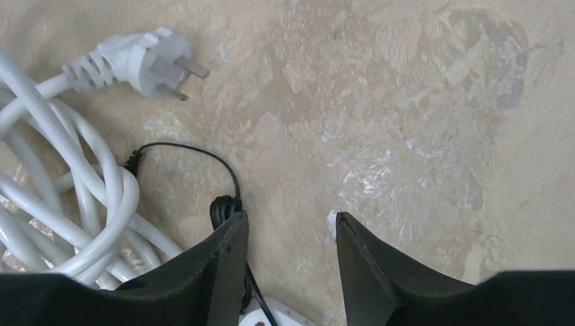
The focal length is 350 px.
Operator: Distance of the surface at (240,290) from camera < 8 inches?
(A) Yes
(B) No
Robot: (A) Yes
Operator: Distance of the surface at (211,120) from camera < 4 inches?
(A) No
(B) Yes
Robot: (A) No
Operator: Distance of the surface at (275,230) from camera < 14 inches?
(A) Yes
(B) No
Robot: (A) Yes
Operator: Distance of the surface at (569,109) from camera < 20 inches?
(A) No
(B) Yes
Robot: (B) Yes
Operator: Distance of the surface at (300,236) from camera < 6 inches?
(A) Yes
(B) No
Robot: (B) No
